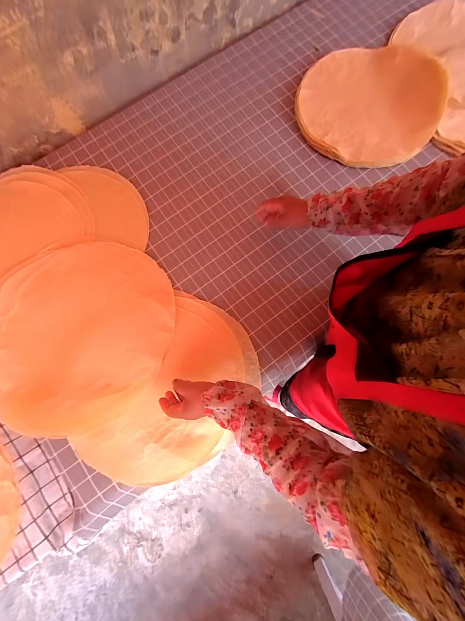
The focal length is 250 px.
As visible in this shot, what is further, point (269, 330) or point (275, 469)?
point (269, 330)

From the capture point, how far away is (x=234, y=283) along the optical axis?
0.585 meters

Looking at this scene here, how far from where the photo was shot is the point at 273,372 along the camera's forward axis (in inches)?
21.73

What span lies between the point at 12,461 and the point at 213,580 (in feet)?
3.543

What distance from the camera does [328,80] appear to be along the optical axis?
2.152ft

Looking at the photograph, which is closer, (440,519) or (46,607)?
(440,519)

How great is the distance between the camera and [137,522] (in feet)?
3.664

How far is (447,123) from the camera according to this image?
632 mm

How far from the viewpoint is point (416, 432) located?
0.186 meters

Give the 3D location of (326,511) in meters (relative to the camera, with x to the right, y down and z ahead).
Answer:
(0.105, 0.223, 0.273)

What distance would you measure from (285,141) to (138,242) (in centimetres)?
47.0

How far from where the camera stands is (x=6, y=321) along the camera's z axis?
21.17 inches

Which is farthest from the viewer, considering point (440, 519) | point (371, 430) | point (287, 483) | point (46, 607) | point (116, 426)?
point (46, 607)

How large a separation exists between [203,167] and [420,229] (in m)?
0.538

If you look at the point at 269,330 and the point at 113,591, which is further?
the point at 113,591

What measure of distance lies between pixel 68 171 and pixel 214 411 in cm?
69.8

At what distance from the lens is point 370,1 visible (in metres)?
0.756

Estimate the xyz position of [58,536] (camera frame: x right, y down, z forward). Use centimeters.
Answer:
(-36.1, 46.8, 51.0)

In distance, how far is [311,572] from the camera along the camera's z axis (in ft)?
3.481

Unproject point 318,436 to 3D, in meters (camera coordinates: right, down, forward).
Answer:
(0.134, 0.197, 0.384)

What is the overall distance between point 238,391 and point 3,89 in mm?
834

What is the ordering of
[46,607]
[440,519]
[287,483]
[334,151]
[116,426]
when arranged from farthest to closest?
1. [46,607]
2. [334,151]
3. [116,426]
4. [287,483]
5. [440,519]

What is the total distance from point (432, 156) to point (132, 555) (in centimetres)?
181.8
